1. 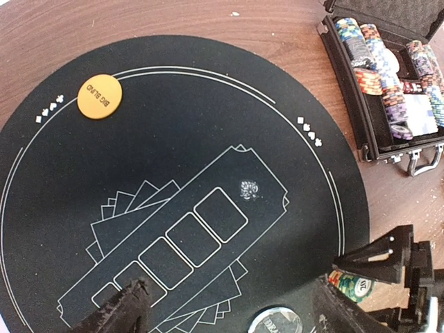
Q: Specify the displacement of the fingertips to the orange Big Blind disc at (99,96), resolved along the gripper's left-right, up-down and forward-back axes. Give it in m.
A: left by 0.134 / up by 0.072 / forward by 0.152
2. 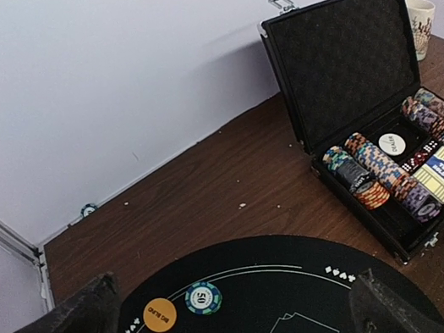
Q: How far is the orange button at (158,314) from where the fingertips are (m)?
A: 0.302
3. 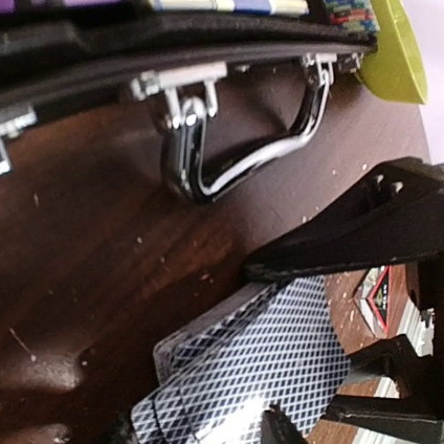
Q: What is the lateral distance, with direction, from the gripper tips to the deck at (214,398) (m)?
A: right by 0.004
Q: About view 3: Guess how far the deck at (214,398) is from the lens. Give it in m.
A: 0.103
